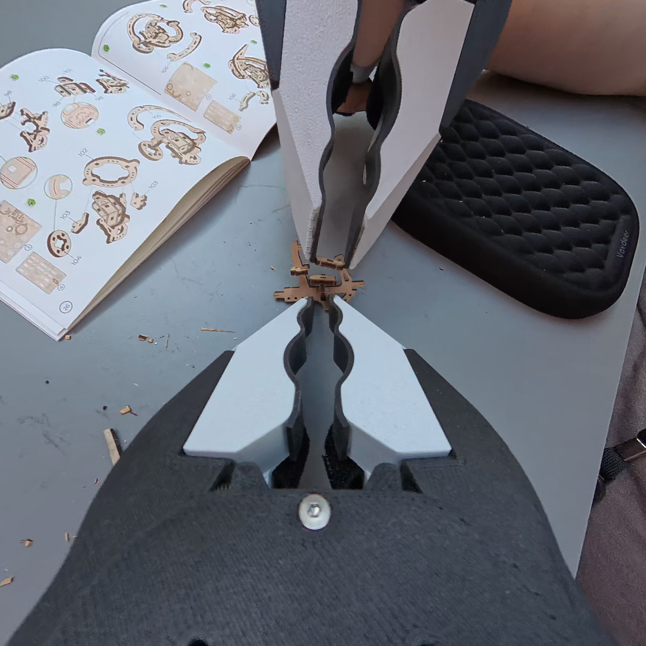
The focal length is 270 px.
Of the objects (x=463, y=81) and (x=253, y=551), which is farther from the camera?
(x=463, y=81)

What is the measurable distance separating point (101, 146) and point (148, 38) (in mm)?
102

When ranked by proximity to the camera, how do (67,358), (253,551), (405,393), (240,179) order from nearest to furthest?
(253,551) < (405,393) < (67,358) < (240,179)

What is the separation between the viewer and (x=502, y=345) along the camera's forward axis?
0.546 ft

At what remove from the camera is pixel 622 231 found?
18.1 cm

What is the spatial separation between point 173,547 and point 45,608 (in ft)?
0.07

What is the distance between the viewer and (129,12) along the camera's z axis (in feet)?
0.63

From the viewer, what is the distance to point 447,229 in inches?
6.65

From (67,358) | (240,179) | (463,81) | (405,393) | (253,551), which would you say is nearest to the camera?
(253,551)

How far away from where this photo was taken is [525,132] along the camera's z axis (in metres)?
0.20

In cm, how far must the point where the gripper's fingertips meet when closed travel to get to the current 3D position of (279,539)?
11.8

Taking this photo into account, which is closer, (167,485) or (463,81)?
(167,485)

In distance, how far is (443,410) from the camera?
0.242 ft

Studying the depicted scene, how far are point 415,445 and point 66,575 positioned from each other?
0.229 ft

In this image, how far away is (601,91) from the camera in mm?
243

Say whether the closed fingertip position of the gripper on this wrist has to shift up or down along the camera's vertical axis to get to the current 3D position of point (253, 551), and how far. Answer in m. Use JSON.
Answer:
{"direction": "down", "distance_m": 0.053}

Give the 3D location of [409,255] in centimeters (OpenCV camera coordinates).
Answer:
(5.7, -4.4, 17.8)

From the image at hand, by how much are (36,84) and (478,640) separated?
0.971 feet

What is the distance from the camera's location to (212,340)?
0.15 m

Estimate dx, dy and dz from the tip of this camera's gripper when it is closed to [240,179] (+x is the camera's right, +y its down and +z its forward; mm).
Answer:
(-54, -81, 27)

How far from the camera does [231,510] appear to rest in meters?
0.05

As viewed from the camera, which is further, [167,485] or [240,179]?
[240,179]

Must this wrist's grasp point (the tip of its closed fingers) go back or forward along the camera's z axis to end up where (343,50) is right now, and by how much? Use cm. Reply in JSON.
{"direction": "back", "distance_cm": 5.4}

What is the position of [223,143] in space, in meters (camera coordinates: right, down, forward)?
(-0.065, -0.119, 0.179)

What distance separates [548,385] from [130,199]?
265mm

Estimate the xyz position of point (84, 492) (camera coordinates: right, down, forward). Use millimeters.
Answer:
(-106, 75, 120)

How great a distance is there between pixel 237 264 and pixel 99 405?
99 mm
